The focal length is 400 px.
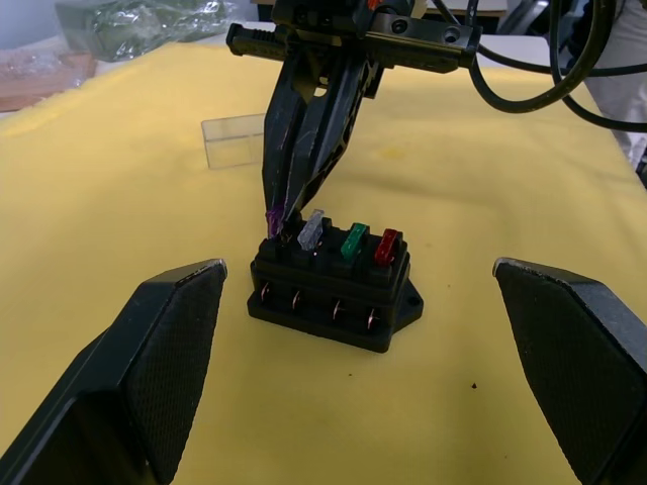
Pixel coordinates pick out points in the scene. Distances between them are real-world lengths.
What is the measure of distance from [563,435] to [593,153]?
295 mm

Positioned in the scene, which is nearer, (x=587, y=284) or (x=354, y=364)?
(x=587, y=284)

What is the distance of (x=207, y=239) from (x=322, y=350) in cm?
10.3

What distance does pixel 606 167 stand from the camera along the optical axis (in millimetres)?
286

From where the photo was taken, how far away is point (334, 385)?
159 mm

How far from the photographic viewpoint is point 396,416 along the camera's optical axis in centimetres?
14.7

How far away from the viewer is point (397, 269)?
0.165m

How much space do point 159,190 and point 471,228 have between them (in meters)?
0.207

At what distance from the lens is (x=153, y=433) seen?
6.4cm

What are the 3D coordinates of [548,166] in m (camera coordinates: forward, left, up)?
(0.288, -0.159, 0.056)

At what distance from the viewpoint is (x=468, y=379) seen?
0.155 m

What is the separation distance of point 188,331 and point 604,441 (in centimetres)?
7.5

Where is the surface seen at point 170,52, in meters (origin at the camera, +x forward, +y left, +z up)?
(0.556, 0.216, 0.267)

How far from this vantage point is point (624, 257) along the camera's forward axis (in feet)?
0.694

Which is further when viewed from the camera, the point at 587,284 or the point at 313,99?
the point at 313,99

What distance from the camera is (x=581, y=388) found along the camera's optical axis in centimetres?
7.1

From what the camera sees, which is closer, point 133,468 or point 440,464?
point 133,468

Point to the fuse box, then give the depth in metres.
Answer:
(334,294), 0.168 metres
